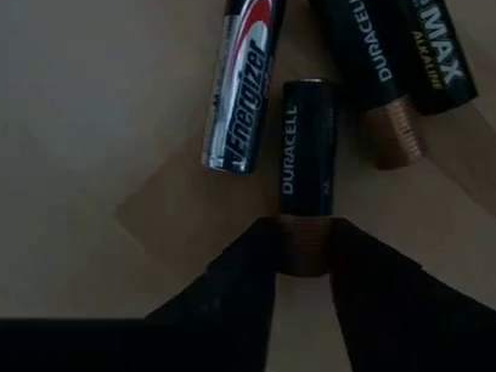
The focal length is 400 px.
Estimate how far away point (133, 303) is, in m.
0.112
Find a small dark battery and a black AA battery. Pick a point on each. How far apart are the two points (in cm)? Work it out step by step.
Small dark battery: at (341, 4), depth: about 9.3 cm
Black AA battery: at (308, 94), depth: about 9.6 cm
Gap in the image plane: about 2.2 cm
Depth gap = 9.6 - 9.3 = 0.3 cm
Total distance = sqrt(gap in the image plane^2 + depth gap^2) = sqrt(2.2^2 + 0.3^2) = 2.2 cm
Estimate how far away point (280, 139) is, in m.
0.108
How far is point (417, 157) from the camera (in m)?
0.100
